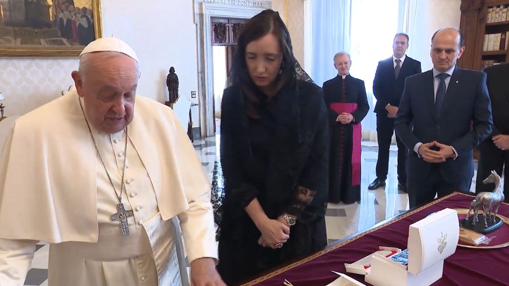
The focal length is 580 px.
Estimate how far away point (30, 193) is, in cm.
218.7
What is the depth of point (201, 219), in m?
2.418
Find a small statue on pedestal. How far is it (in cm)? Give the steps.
Location: (487, 207)
Endpoints: (476, 231), (498, 174)
Span in the image = √((498 − 476)² + (231 − 174)²) = 61 px
Real span ≈ 28.5 cm
Depth = focal length × real span / span in the image = 580 × 28.5 / 61 = 271.0 cm
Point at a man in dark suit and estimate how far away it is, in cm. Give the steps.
Location: (442, 121)
Endpoints: (430, 200), (454, 29)
Span in the image = √((454 − 430)² + (200 − 29)²) = 173 px
Real span ≈ 108.4 cm
Depth = focal length × real span / span in the image = 580 × 108.4 / 173 = 363.4 cm
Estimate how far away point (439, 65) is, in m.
3.627
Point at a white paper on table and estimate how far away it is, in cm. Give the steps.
Location: (344, 281)
Endpoints: (327, 284), (365, 285)
Span in the image = √((365 − 327)² + (285 − 284)²) = 38 px
Real span ≈ 15.1 cm
Depth = focal length × real span / span in the image = 580 × 15.1 / 38 = 230.5 cm
